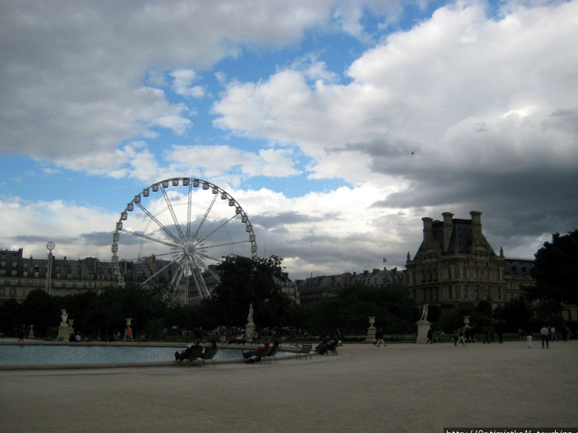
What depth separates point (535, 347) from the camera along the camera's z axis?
33.5 meters

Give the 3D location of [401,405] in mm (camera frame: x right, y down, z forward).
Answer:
(1970, 3319, 11011)

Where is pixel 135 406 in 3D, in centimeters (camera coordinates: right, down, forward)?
(-268, 333, 1099)

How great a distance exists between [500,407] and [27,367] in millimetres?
12770

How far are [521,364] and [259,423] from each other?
1343 centimetres

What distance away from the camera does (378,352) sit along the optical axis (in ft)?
99.6

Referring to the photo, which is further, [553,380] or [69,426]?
[553,380]

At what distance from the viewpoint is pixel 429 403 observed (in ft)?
37.1

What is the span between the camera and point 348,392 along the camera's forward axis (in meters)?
13.1

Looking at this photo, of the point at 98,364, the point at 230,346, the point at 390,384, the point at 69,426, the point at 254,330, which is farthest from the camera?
the point at 254,330

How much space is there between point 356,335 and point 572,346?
23.7m

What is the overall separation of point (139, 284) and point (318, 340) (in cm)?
2774

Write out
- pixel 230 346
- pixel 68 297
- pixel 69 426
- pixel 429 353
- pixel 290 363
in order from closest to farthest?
1. pixel 69 426
2. pixel 290 363
3. pixel 429 353
4. pixel 230 346
5. pixel 68 297

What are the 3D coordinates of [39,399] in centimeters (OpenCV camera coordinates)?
(-458, 338, 1158)

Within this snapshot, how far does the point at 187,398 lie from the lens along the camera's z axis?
12.1m

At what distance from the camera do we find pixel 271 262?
63335mm

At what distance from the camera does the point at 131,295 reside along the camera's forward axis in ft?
194

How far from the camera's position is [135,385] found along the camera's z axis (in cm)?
1433

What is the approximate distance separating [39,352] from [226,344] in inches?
415

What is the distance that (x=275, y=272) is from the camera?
208 ft

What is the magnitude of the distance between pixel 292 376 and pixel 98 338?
161 feet

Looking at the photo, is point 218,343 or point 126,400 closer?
point 126,400

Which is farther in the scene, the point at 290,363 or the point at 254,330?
the point at 254,330
